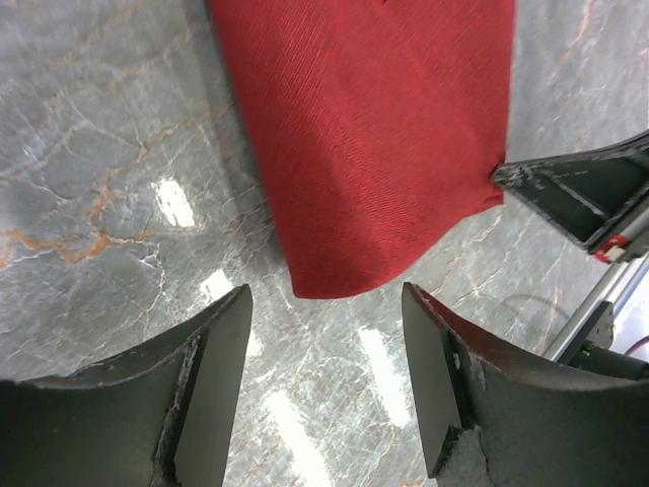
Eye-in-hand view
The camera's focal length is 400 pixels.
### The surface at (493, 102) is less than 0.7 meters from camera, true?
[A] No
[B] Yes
[B] Yes

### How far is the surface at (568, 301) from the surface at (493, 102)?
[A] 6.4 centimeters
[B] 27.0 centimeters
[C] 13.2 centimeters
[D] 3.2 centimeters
[B] 27.0 centimeters

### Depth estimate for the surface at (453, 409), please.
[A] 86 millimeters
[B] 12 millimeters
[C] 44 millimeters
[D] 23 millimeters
[A] 86 millimeters

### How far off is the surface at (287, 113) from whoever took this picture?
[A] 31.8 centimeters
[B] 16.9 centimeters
[B] 16.9 centimeters

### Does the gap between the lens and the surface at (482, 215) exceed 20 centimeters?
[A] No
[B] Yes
[B] Yes

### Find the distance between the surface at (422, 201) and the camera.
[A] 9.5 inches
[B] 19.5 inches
[A] 9.5 inches

